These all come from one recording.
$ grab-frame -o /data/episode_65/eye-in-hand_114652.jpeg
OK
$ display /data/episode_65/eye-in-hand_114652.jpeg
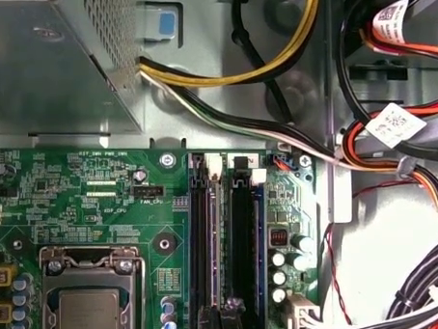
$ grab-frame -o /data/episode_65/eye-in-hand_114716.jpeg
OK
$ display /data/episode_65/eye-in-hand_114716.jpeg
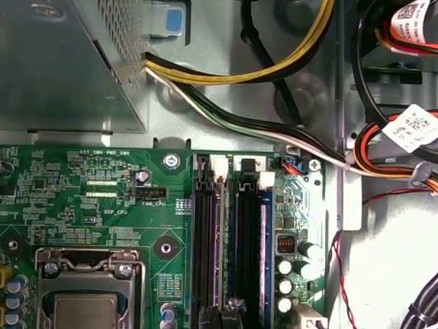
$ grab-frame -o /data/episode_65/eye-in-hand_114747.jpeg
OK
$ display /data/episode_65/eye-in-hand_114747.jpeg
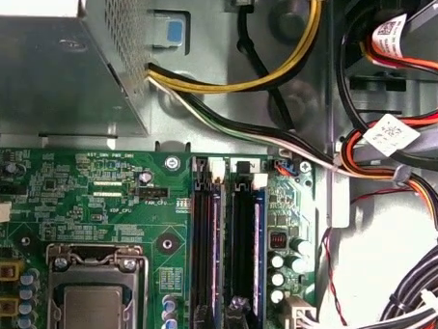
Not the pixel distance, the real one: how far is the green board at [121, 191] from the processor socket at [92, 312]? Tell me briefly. I get 64 mm.
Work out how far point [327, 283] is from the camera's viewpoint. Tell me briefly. That's 221 mm.
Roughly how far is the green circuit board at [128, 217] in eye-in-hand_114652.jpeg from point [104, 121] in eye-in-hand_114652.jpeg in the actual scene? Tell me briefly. Looks like 55 mm.
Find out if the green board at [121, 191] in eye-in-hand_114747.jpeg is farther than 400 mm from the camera No
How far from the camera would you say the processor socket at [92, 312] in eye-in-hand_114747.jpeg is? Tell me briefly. I'd estimate 190 mm.
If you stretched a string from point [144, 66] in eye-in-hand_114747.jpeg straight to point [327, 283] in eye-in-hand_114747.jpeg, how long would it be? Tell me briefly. Around 156 mm, point to point.
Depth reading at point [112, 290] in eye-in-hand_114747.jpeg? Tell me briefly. Roughly 193 mm from the viewpoint.
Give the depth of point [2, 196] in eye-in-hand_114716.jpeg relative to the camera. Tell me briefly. It's 181 mm away.
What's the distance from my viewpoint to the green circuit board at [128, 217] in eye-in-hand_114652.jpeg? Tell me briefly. 195 mm from the camera.
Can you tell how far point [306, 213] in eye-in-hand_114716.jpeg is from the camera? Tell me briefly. It's roughly 196 mm from the lens.
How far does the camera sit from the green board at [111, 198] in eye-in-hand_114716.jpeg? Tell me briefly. The camera is 187 mm from the green board at [111, 198] in eye-in-hand_114716.jpeg.
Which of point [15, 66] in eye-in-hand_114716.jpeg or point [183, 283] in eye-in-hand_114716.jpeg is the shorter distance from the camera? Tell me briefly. That's point [15, 66] in eye-in-hand_114716.jpeg.
